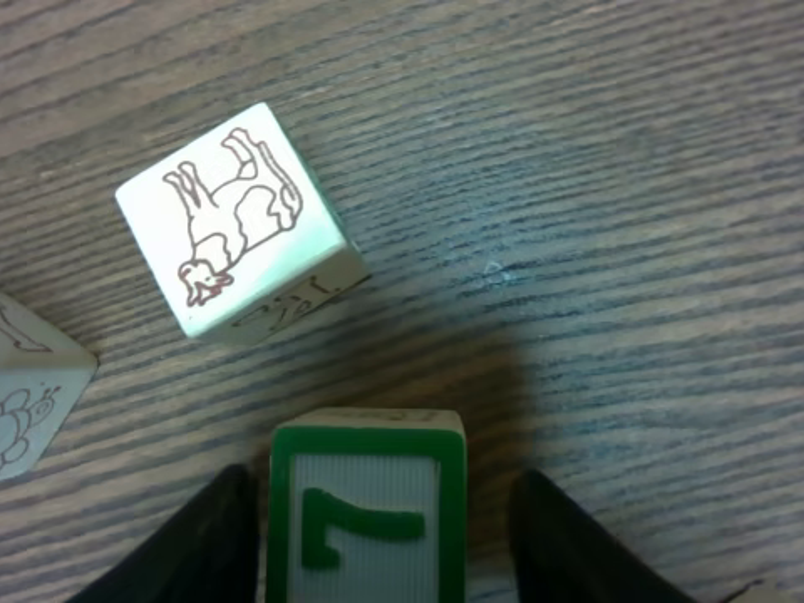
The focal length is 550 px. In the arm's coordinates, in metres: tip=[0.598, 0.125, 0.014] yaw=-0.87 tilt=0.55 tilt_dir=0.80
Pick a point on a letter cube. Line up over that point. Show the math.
Letter cube: at (365, 520)
Spot straight below the gripper: (395, 498)
Error right in the image ≈ -0.003 m
Error up in the image ≈ 0.001 m
Image right, in the arm's axes = (cos(yaw), sin(yaw)) = (cos(-0.87), sin(-0.87)) = (0.645, -0.764)
Image up, in the arm's axes = (-sin(yaw), cos(yaw)) = (0.764, 0.645)
Move = error right * image right + error up * image up = -0.003 * (0.645, -0.764) + 0.001 * (0.764, 0.645) = (-0.001, 0.003) m
New position = tip + move = (0.598, 0.125) + (-0.001, 0.003) = (0.597, 0.128) m
Distance to move = sqrt((-0.001)^2 + 0.003^2) = 0.003 m
Lined up before the move (within 0.02 m)? 0.003 < 0.02, so yes
